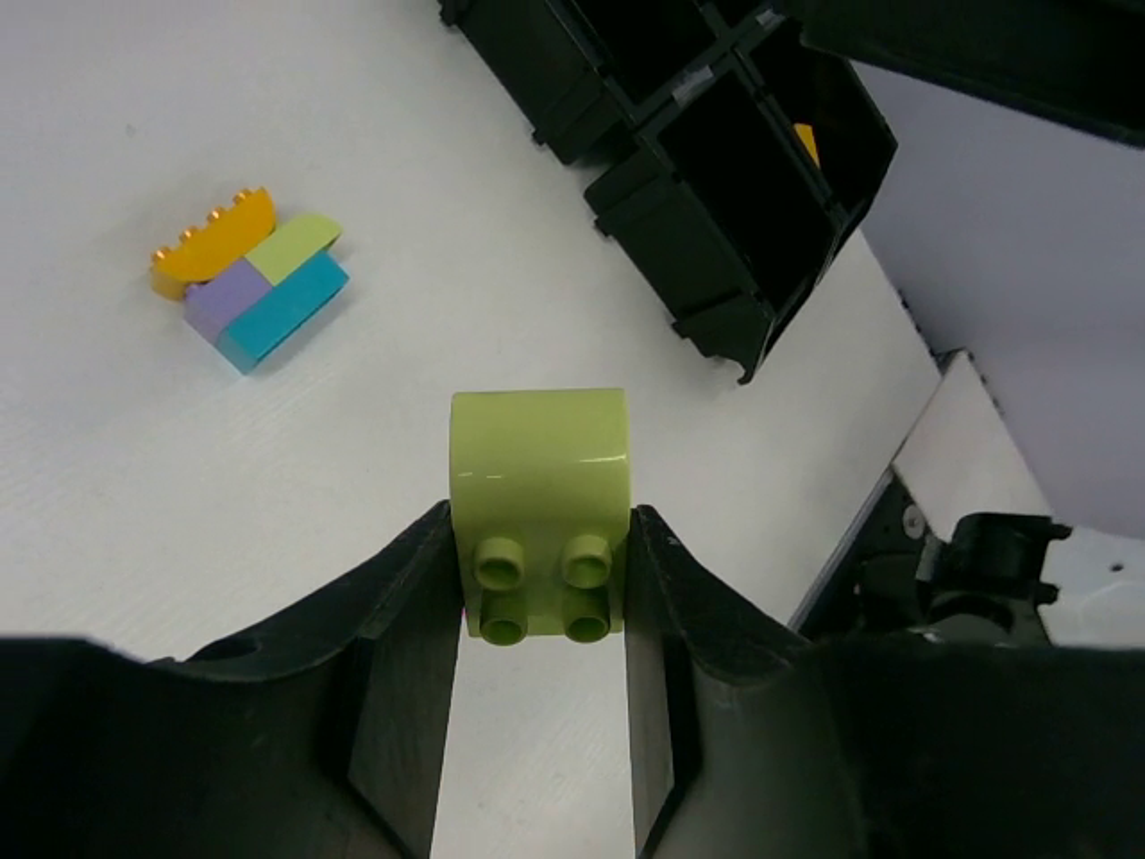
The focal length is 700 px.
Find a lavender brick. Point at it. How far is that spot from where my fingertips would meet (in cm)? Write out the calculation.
Where the fingertips would meet: at (538, 520), depth ~ 14.9 cm
Lavender brick: at (212, 305), depth ~ 30.7 cm
Forward = object depth - fingertip depth = 30.7 - 14.9 = 15.8 cm
Right of the fingertips ~ -15.0 cm
Down from the fingertips ~ -7.7 cm
Total distance = sqrt(forward**2 + right**2 + down**2) = sqrt(15.8**2 + (-15.0)**2 + (-7.7)**2) = 23.1 cm
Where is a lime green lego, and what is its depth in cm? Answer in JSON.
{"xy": [539, 457], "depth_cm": 11.9}
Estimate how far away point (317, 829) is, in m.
0.069
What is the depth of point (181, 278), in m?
0.302
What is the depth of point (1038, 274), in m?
0.622
